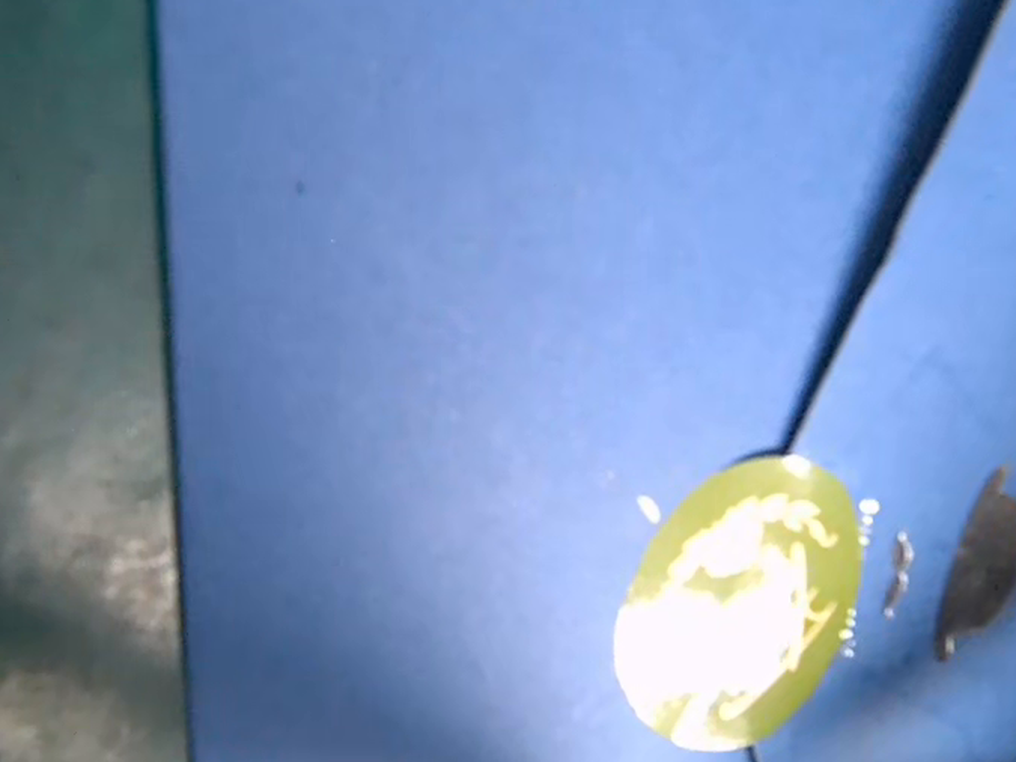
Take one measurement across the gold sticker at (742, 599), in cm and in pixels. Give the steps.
Physical size ~ 3.3 cm
Opposite edges: (665, 736), (818, 468)
Size in the image = sqrt((818 - 665)**2 + (736 - 468)**2) = 309 px
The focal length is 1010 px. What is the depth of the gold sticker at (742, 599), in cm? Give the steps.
Distance from the camera = focal length * physical size / size in the image = 1010 * 3.3 / 309 = 10.8 cm
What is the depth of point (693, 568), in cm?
10.6
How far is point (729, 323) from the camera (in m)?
0.095
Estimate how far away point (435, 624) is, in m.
0.095
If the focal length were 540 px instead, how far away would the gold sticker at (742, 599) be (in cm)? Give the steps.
Distance from the camera = focal length * physical size / size in the image = 540 * 3.3 / 309 = 5.8 cm
